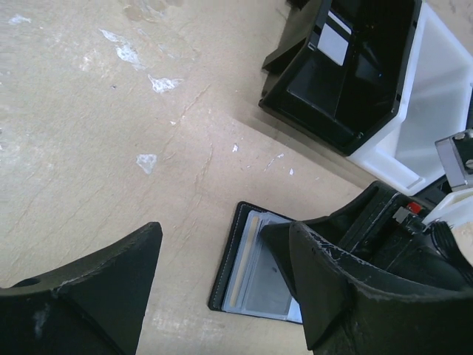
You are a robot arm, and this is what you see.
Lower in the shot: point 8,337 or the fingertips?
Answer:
Point 8,337.
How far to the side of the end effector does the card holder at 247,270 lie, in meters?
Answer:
Right by 0.016 m.
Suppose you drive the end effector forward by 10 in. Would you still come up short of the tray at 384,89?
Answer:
No.
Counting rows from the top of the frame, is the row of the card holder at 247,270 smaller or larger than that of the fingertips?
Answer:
Larger.
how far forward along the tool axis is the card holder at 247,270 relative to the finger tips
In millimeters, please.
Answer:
38 mm.
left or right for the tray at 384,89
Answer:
Right.
